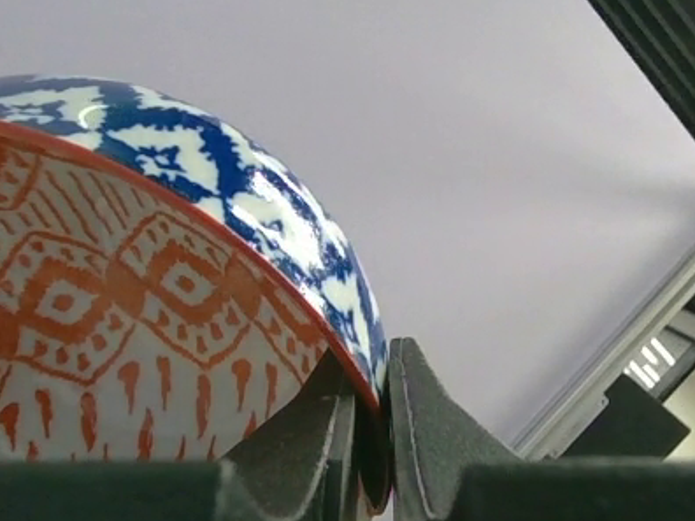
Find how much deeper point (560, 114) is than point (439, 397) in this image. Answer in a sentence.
The distance from the camera to point (560, 114) minus the distance to point (439, 397) comes out to 72.5 centimeters.
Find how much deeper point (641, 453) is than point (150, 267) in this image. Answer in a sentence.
The distance from the camera to point (641, 453) minus the distance to point (150, 267) comes out to 85.5 centimeters.
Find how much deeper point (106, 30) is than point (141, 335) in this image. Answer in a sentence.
The distance from the camera to point (106, 30) minus the distance to point (141, 335) comes out to 56.5 centimeters.
